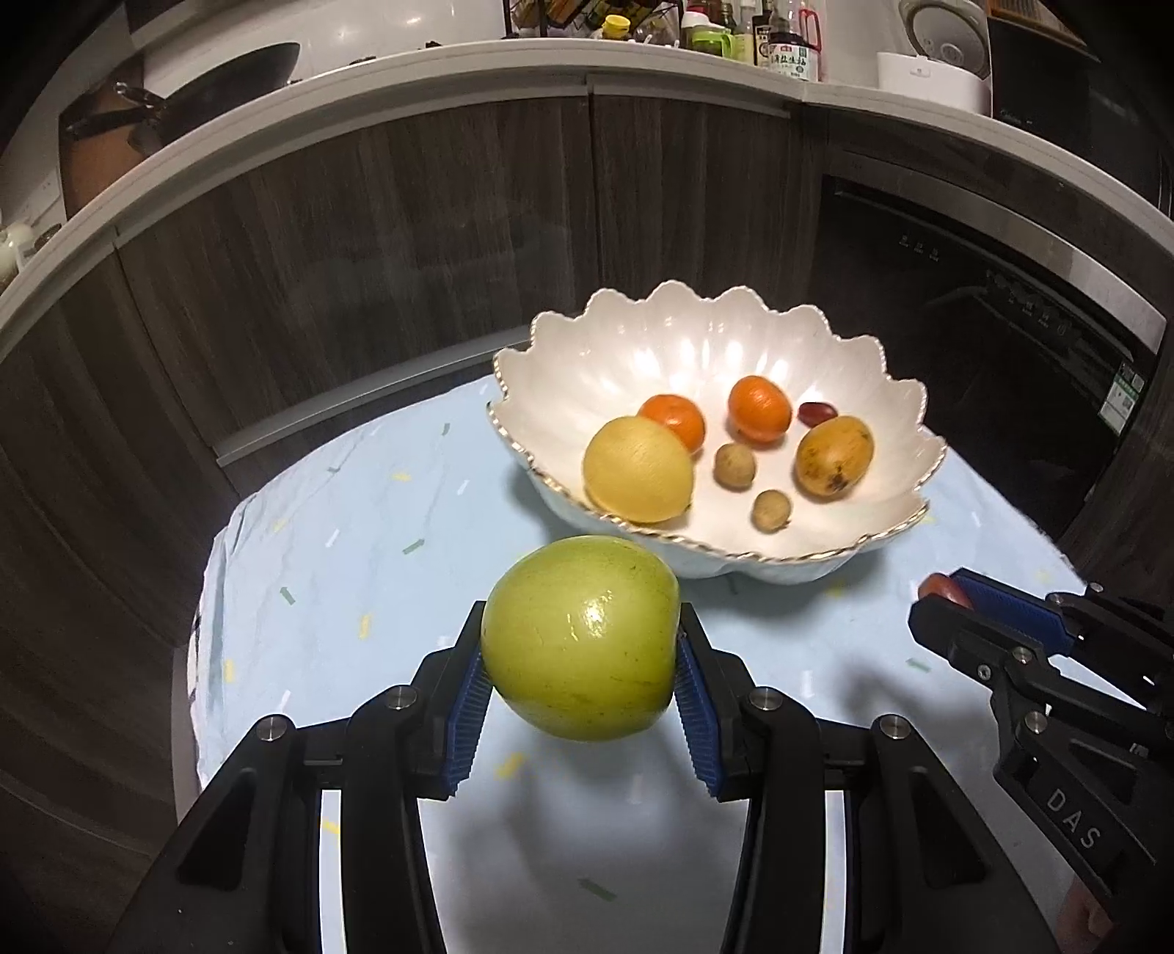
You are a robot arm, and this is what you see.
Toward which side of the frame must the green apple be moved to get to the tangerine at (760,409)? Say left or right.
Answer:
right
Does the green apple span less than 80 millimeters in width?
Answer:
yes
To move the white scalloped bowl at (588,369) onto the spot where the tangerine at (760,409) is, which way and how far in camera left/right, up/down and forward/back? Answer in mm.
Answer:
right 111 millimeters; down 40 millimeters; back 60 millimeters
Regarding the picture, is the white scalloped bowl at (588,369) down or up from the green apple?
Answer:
up
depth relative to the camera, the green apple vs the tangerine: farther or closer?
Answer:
closer
